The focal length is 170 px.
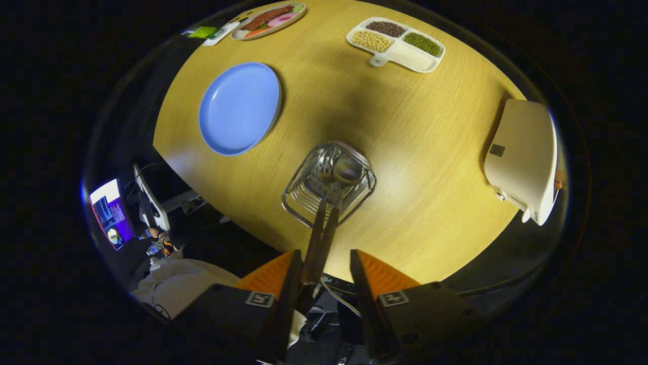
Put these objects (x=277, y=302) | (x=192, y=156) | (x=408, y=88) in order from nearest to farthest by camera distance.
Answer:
(x=277, y=302) < (x=408, y=88) < (x=192, y=156)

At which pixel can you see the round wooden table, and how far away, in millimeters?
[404, 152], 227 millimeters

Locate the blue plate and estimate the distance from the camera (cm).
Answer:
(239,107), 24.0 cm

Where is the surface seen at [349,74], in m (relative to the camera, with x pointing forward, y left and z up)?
(0.195, -0.034, 0.204)

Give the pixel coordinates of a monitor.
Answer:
(112, 213)

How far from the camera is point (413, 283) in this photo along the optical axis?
0.245 ft

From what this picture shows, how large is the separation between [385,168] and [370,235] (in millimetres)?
143

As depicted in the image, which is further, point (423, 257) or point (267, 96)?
point (423, 257)

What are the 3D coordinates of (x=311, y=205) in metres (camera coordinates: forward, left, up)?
(0.275, 0.027, -0.031)

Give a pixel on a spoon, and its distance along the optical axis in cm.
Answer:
[348, 170], 22.7 cm

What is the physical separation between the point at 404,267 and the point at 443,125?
0.334 metres

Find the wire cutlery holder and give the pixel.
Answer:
(329, 185)

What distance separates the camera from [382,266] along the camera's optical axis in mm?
104

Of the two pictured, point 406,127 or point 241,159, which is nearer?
point 406,127

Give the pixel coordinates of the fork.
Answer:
(316, 239)

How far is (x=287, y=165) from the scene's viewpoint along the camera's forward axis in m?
0.272

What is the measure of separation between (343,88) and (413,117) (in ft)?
0.381

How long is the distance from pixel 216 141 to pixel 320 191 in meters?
0.239

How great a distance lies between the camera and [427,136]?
0.681 ft

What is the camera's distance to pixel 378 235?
0.287 meters

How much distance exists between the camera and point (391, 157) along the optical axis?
234mm

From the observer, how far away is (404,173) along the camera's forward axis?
0.239 metres

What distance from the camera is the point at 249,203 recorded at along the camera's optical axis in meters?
0.320
